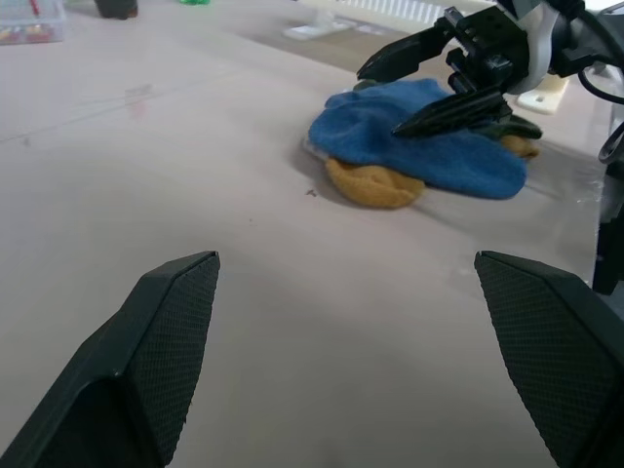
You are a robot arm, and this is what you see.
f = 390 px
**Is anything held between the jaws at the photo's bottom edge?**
No, they're open and empty

**Need the closer of pixel (581, 336) and the spot located at (375, 185) to the camera.**
Pixel (581, 336).

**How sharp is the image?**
Somewhat soft and blurry

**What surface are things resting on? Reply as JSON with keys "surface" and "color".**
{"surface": "smooth tabletop", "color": "pale grey-white"}

